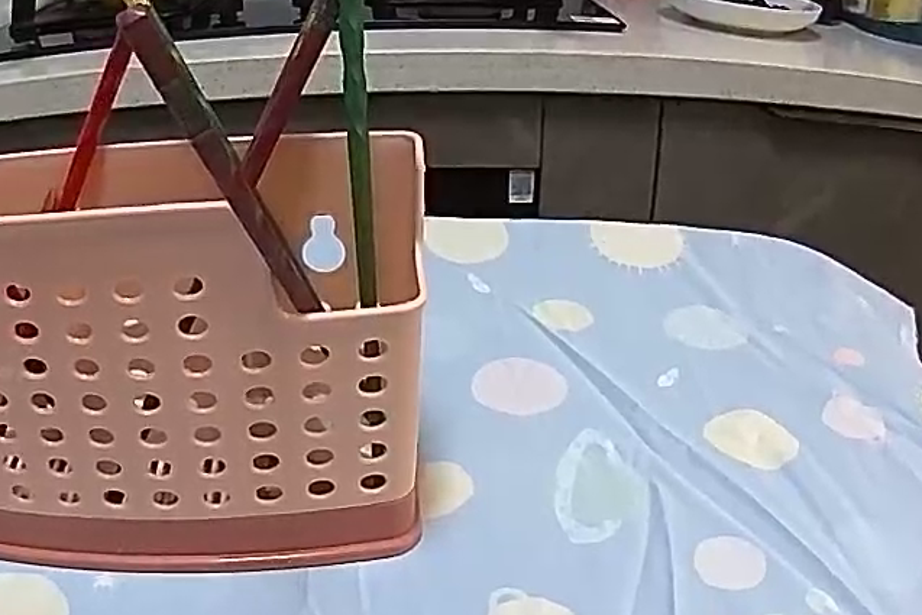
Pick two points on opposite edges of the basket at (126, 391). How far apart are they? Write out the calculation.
Real size: about 15.9 cm
Edge pixels: (144, 143), (162, 568)
Size in the image = sqrt((162 - 144)^2 + (568 - 143)^2) = 425 px
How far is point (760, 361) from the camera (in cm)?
44.5
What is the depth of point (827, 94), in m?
0.774
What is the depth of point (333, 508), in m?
0.329
